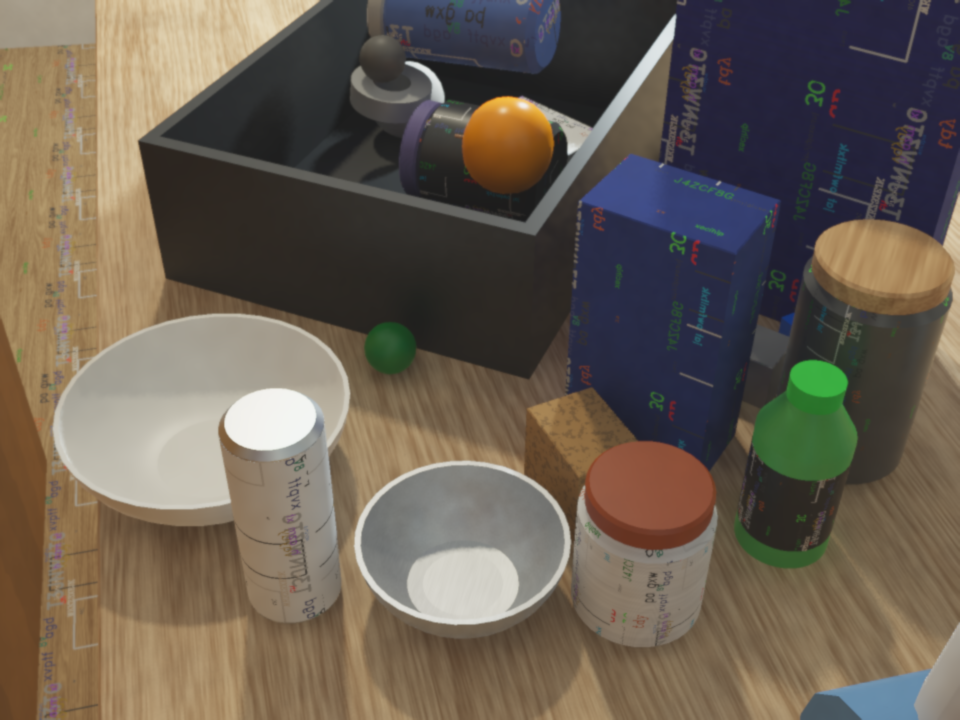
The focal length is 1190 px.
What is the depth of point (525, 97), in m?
1.137
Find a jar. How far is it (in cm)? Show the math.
Pixel: (874, 329)
Edges: (791, 327), (929, 372)
Span in the image = sqrt((929 - 791)**2 + (372 - 327)**2) = 145 px
True span ~ 8.2 cm
Depth = focal length * true span / span in the image = 1190 * 8.2 / 145 = 67.3 cm
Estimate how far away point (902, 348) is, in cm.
67.1
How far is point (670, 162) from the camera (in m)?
0.854
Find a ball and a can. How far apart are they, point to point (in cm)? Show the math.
Ball: at (390, 348), depth ~ 80.4 cm
Can: at (282, 503), depth ~ 59.8 cm
Offset in the image plane ~ 8.9 cm
Depth offset = 80.4 - 59.8 = 20.6 cm
Distance = sqrt(offset in the image plane**2 + depth offset**2) = sqrt(8.9**2 + 20.6**2) = 22.4 cm
